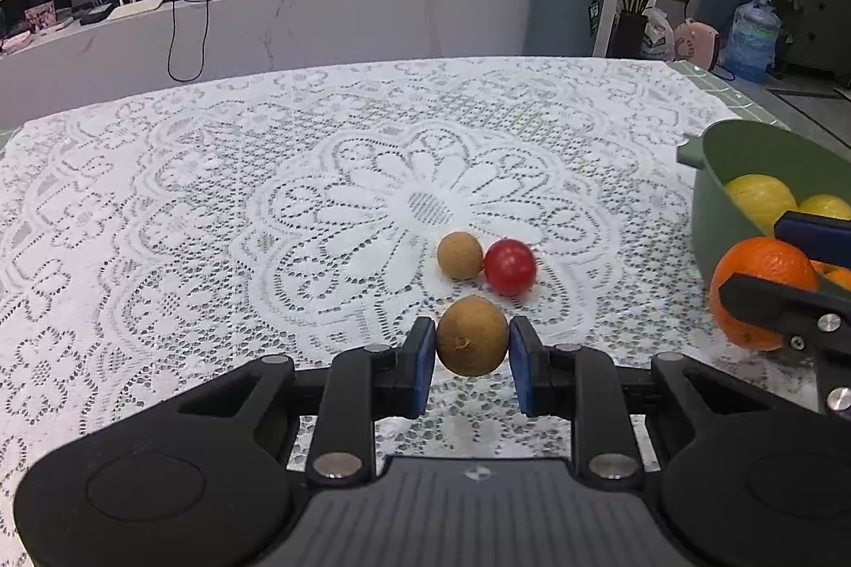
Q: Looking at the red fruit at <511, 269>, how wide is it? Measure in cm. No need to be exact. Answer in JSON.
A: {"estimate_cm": 3}
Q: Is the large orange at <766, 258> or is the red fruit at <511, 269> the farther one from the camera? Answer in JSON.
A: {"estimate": "red fruit"}
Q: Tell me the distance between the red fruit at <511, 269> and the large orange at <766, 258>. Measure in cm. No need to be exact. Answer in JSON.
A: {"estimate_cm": 14}
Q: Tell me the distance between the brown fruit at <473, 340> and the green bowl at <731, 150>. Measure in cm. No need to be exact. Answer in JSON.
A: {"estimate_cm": 26}
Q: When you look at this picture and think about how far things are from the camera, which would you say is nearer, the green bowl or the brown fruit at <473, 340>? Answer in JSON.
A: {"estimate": "brown fruit"}
